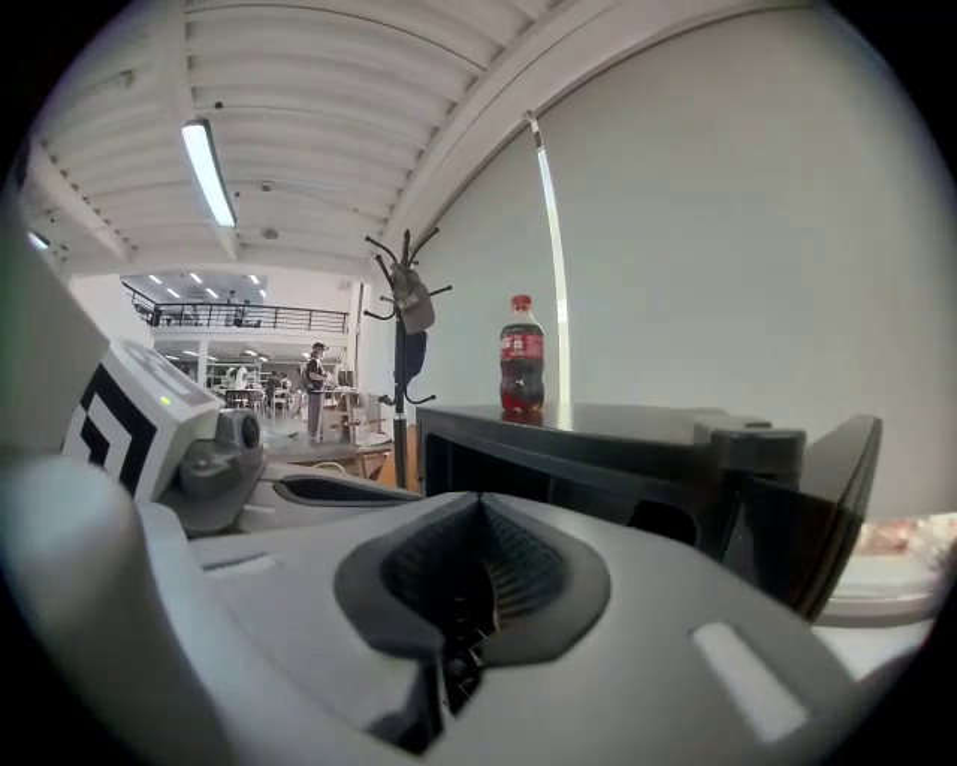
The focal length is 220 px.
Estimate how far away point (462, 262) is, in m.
1.362
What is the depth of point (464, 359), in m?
1.327
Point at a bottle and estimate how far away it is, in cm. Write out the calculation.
Position in the image: (521, 355)
Opposite edges: (500, 358), (543, 358)
Span in pixels = 543 − 500 = 43 px
True span ≈ 5.8 cm
Distance from the camera = focal length × true span / span in pixels = 220 × 5.8 / 43 = 29.7 cm
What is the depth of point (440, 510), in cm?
8.7
